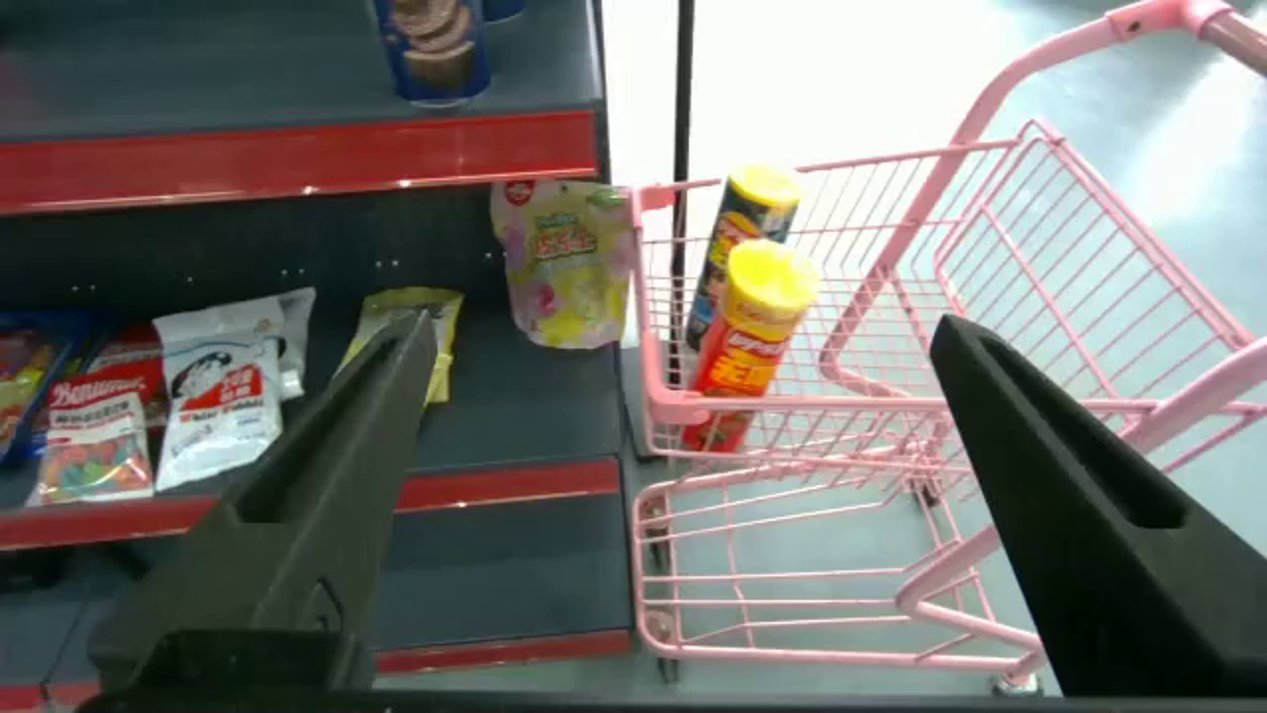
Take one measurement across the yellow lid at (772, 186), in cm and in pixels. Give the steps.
Real span ≈ 6.1 cm
Edge pixels: (731, 175), (800, 194)
Span in pixels = √((800 − 731)² + (194 − 175)²) = 72 px
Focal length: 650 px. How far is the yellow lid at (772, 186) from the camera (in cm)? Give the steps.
Distance = focal length × real span ÷ span in pixels = 650 × 6.1 ÷ 72 = 55.1 cm
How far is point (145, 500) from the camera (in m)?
0.700
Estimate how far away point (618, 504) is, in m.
1.112
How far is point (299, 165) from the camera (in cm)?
40.7
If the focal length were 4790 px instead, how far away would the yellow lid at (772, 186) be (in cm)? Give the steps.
Distance = focal length × real span ÷ span in pixels = 4790 × 6.1 ÷ 72 = 405.8 cm
